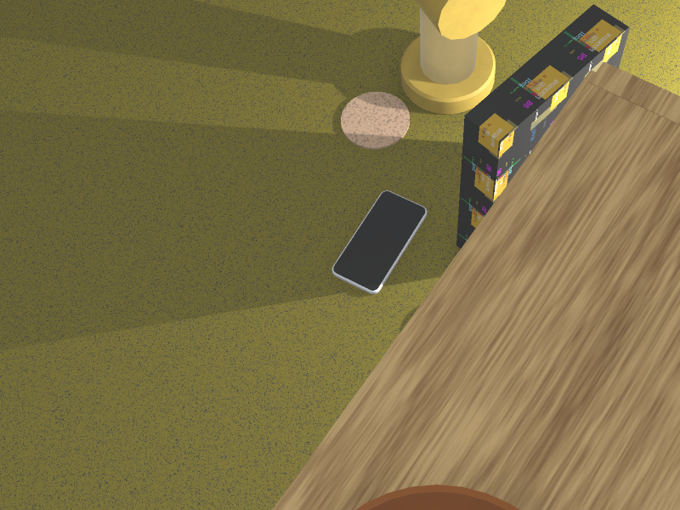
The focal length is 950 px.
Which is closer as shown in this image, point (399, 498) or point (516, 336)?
point (399, 498)

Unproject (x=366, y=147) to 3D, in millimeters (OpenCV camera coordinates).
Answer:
(38, -151, 1334)

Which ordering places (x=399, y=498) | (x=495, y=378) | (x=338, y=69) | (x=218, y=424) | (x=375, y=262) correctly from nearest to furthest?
(x=399, y=498) < (x=495, y=378) < (x=218, y=424) < (x=375, y=262) < (x=338, y=69)

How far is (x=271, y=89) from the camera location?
55.12 inches

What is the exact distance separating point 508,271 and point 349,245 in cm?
77.4

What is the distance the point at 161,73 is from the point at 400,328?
55.3 cm

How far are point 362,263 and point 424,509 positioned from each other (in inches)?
33.04

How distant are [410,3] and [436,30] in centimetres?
23.2

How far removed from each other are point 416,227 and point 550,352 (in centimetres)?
80.3

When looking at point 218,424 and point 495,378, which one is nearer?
point 495,378

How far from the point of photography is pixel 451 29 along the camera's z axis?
120.1 centimetres

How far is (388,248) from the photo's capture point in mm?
1249

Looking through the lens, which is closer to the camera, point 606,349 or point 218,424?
point 606,349

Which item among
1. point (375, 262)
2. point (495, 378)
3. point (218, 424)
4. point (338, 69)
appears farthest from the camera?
point (338, 69)

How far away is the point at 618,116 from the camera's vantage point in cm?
52.5

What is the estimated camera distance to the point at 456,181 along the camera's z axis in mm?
1300

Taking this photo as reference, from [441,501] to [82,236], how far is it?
3.252 ft

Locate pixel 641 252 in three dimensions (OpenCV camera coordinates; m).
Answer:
(0.154, -0.001, 0.484)

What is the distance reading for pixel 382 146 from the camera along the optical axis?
133.2cm

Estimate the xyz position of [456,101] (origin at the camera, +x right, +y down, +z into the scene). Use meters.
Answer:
(0.163, -0.214, 1.325)

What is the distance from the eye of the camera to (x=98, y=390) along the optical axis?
3.916ft

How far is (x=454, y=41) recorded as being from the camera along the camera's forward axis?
1257mm

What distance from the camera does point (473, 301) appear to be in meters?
0.479
